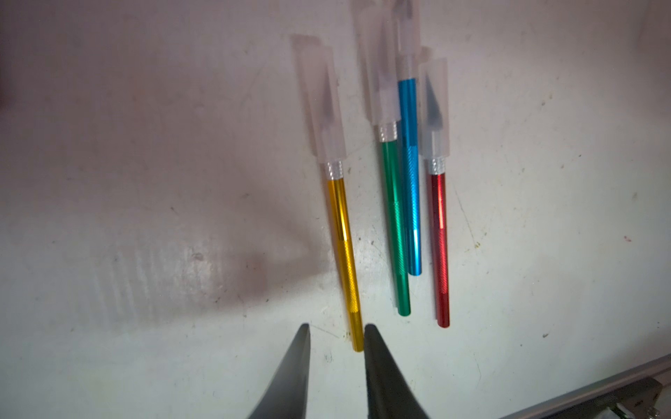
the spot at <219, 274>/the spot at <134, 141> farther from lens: the spot at <219, 274>
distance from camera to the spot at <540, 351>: 195 mm
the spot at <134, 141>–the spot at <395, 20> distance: 113 mm
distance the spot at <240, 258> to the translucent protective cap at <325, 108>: 72 mm
